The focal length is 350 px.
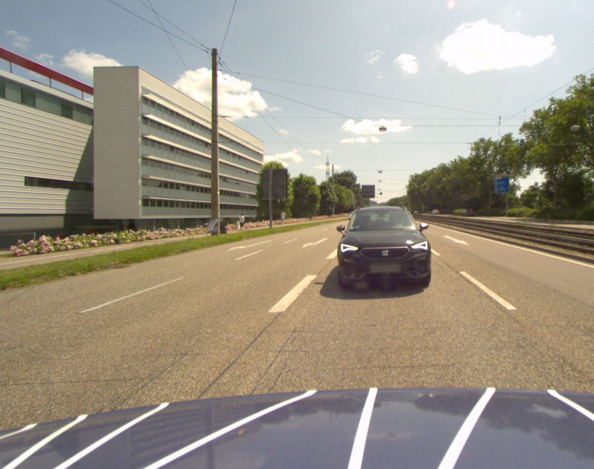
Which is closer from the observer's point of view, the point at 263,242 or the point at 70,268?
the point at 70,268

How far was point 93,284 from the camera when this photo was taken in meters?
10.4

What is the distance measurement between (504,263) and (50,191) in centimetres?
7611

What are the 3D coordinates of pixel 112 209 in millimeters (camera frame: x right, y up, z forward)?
(-28404, 4259, 64473)

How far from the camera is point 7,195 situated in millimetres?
62947

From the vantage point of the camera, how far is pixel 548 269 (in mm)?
7830

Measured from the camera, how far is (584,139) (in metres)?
32.0

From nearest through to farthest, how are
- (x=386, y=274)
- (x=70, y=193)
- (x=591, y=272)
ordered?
(x=386, y=274), (x=591, y=272), (x=70, y=193)

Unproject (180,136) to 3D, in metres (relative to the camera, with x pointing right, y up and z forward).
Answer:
(-21.09, 19.13, 73.22)

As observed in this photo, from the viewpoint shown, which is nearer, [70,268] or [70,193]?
[70,268]

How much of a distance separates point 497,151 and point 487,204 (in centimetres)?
1171

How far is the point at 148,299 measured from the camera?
800 cm

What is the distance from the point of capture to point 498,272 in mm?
7870

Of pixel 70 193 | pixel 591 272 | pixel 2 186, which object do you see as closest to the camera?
pixel 591 272

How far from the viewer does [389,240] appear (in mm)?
5909

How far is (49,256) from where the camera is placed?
54.9ft

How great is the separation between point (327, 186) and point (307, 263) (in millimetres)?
58193

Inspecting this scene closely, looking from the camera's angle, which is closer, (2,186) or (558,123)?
(558,123)

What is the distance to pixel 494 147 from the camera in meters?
64.8

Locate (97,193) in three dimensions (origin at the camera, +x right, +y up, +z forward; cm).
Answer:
(-3067, 690, 6490)

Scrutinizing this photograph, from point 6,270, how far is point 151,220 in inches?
2244

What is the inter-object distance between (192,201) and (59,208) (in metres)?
20.6

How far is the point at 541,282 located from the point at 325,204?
6248 centimetres
